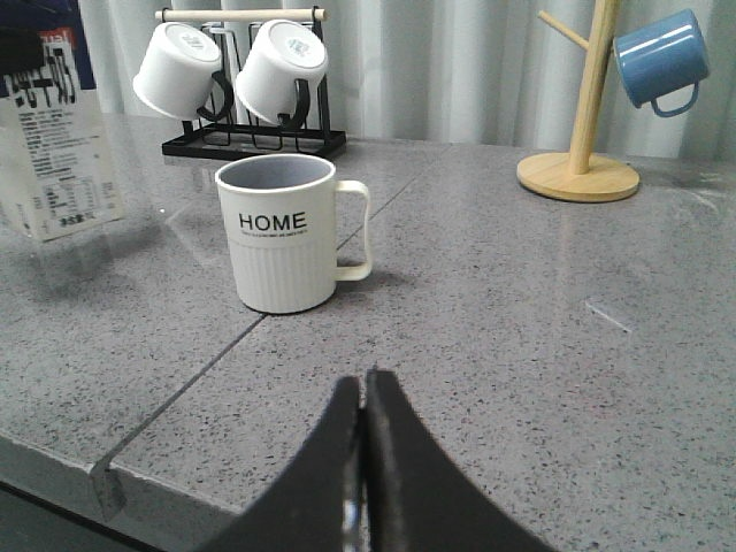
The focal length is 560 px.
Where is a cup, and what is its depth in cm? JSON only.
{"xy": [277, 196], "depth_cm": 35.9}
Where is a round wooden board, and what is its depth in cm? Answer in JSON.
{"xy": [612, 181], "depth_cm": 59.5}
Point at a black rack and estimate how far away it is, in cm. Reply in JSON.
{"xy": [228, 140], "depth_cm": 80.0}
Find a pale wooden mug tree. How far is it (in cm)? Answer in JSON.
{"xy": [576, 175], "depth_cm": 61.3}
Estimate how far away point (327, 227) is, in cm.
39.1
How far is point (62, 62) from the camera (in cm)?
41.6
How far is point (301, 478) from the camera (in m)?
0.076
